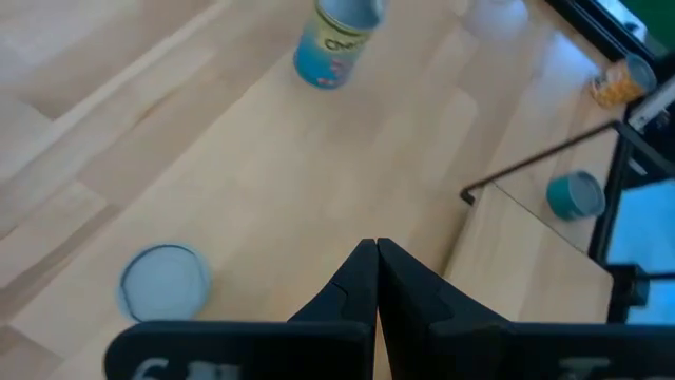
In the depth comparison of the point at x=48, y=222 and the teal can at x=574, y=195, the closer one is the point at x=48, y=222.
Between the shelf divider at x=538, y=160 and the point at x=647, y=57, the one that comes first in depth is the shelf divider at x=538, y=160.
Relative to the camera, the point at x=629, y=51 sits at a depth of 63 centimetres.
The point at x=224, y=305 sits 29 centimetres from the camera.
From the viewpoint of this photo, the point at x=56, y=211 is 27 centimetres away.
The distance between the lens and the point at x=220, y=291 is 30 centimetres.
